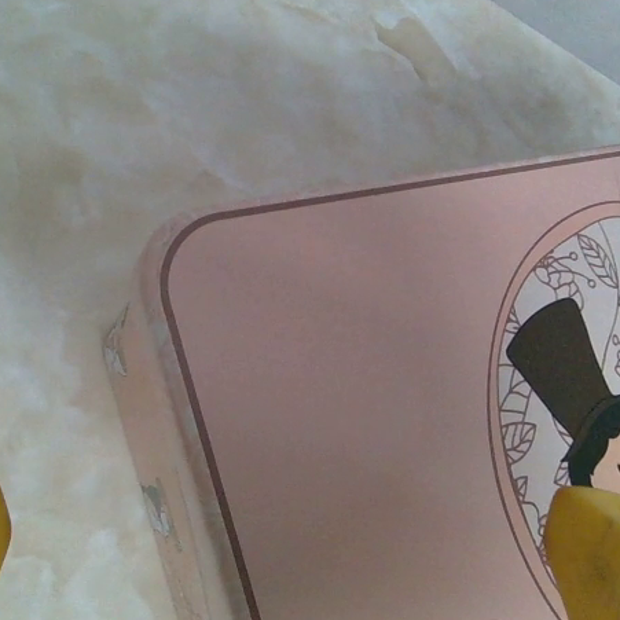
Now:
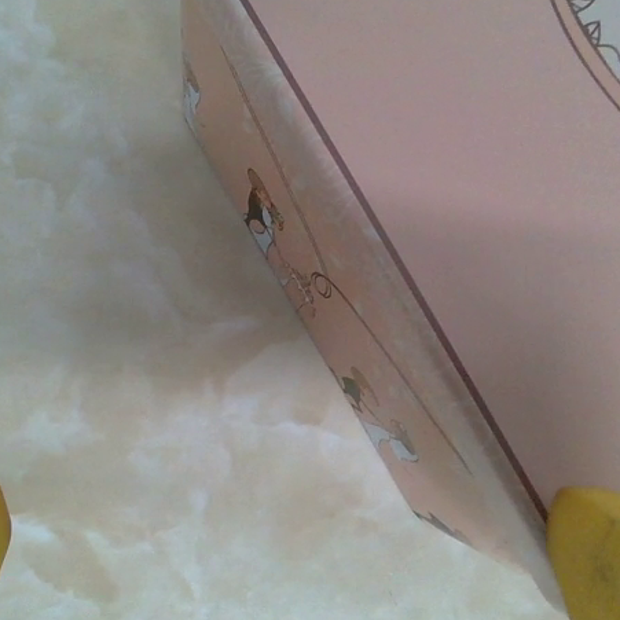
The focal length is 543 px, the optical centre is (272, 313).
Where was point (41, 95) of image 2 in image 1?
[55, 450]
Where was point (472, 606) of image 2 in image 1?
out of view
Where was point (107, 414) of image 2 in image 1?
out of view
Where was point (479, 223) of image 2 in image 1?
out of view
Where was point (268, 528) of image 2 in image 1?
out of view
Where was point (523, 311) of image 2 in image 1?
out of view
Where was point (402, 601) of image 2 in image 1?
out of view
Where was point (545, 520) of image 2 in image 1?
on the gripper
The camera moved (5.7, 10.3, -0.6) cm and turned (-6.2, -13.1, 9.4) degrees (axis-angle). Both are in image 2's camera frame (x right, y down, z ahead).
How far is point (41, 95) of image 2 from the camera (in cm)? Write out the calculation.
Match in image 1: (55, 450)
Lens distortion: small
Without the rotation = (55, 450) rotated by (6.2, 13.1, -9.4) degrees = (210, 404)
Parallax in y = 404 − 95 = 309 px
Pixels from centre = 404 − 313 = 91 px
Depth = (focal length × move down − pixels from centre × move ahead) ÷ parallax = (543 × 10.3 − 91 × (-0.6)) ÷ 309 = (5592.9 − (-54.6)) ÷ 309 = 5647.5 ÷ 309 = 18.3 cm
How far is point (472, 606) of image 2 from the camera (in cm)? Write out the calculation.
Match in image 1: out of view, so can't triangulate
Depth by eye ≈ 17.5 cm
